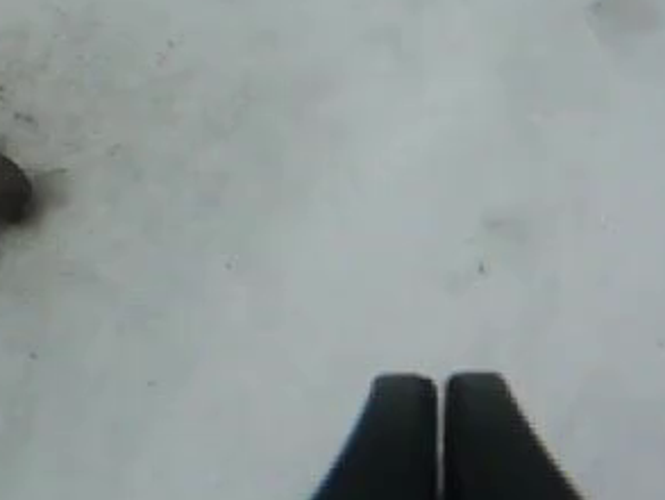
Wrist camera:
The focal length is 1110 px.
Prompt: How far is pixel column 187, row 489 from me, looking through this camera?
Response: 243 mm

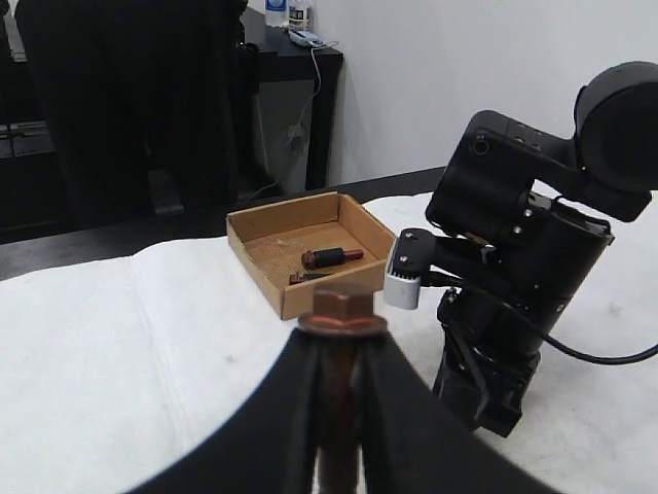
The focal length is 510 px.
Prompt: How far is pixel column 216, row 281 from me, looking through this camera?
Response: 538 mm

